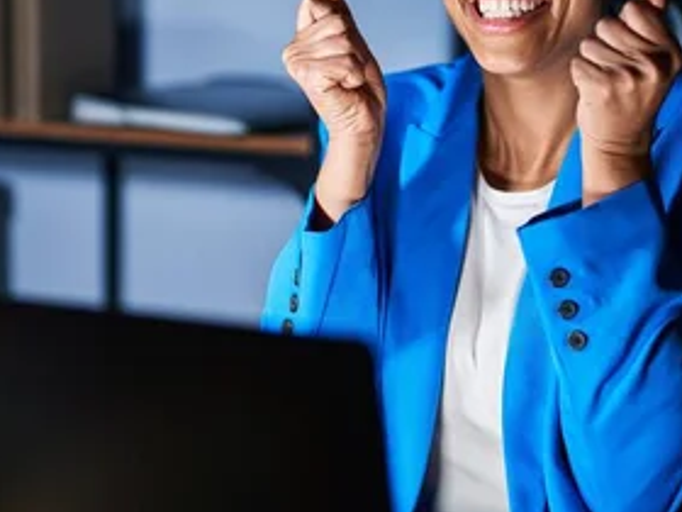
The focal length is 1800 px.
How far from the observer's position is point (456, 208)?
165 cm

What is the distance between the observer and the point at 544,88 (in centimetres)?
169

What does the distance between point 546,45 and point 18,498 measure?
792mm

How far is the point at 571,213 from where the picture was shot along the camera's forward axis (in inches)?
57.1

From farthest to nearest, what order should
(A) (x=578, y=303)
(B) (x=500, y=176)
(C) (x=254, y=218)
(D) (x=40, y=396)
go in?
(C) (x=254, y=218) → (B) (x=500, y=176) → (A) (x=578, y=303) → (D) (x=40, y=396)

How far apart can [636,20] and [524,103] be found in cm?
23

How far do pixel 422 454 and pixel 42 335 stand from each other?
64 cm

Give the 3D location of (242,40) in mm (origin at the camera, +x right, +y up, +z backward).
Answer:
(-148, 324, -2706)

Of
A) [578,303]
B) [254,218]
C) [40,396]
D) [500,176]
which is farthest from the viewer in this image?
[254,218]

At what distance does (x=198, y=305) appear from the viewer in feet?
9.14

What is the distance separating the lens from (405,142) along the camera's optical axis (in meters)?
1.71

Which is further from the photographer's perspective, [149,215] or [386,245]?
[149,215]

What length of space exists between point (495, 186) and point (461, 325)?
0.15 m

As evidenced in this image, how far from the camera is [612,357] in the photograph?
1.44m

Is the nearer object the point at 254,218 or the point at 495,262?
the point at 495,262

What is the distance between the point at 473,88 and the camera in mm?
1738

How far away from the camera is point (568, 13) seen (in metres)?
1.65

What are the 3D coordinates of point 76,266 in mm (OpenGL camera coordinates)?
(-425, -18, -2894)

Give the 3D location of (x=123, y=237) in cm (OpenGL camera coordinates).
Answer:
(-35, 3, -286)

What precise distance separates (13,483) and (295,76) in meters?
0.69

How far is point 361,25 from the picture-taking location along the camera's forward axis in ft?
8.58

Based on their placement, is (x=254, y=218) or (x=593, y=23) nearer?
(x=593, y=23)

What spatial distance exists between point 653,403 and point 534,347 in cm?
13
